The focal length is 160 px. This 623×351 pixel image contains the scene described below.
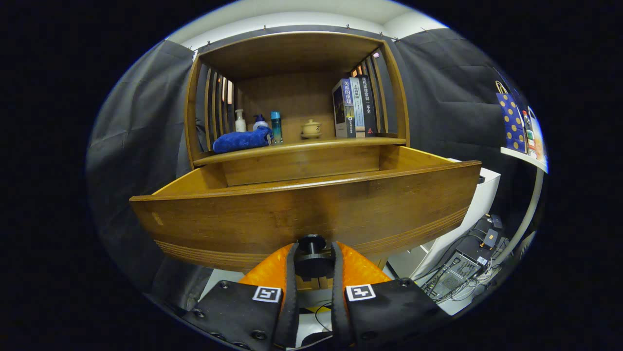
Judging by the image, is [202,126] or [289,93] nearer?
[289,93]

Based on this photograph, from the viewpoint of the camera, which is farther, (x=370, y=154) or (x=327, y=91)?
(x=327, y=91)

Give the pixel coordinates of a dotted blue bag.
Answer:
(511, 119)

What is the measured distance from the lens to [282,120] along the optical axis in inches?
26.09

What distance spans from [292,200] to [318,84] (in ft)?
2.353

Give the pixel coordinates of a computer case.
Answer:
[460, 268]

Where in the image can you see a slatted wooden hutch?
(292, 53)

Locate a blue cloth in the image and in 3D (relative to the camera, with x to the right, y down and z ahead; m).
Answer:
(242, 140), at (-0.221, -0.145, 0.432)

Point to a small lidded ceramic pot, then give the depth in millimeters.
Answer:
(311,128), 596 millimeters

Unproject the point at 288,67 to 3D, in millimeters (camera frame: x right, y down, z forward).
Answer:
(-116, -570, 506)

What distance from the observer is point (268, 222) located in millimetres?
146

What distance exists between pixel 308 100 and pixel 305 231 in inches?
27.05

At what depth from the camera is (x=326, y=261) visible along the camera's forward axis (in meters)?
0.113

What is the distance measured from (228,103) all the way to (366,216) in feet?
2.384

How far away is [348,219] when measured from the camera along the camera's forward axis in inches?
6.03

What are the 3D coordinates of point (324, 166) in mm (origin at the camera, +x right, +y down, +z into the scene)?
(30, -54, 497)

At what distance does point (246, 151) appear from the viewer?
35.8 centimetres

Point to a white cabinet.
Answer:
(479, 195)

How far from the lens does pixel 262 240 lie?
153mm

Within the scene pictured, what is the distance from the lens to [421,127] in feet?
3.547

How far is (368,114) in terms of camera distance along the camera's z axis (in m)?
0.496

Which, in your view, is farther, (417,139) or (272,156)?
(417,139)
